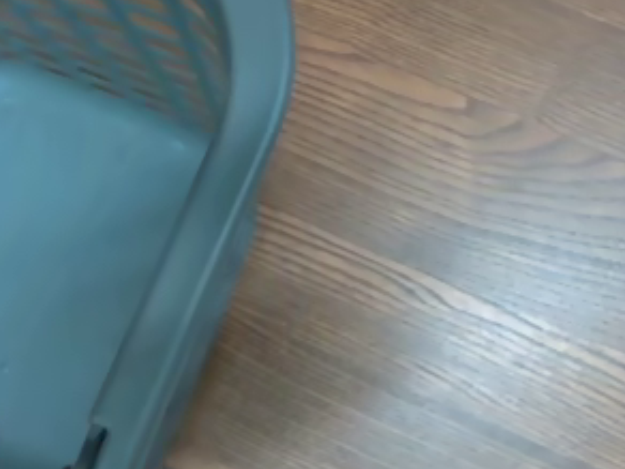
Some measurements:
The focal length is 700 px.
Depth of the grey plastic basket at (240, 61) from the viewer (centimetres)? around 19.1 centimetres
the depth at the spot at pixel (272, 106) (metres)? around 0.190 metres
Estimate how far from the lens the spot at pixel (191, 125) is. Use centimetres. around 43.6 centimetres
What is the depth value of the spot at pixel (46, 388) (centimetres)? around 44.6 centimetres
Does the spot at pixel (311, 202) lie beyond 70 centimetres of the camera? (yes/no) no
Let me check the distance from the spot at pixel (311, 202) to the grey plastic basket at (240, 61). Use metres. around 0.279 metres
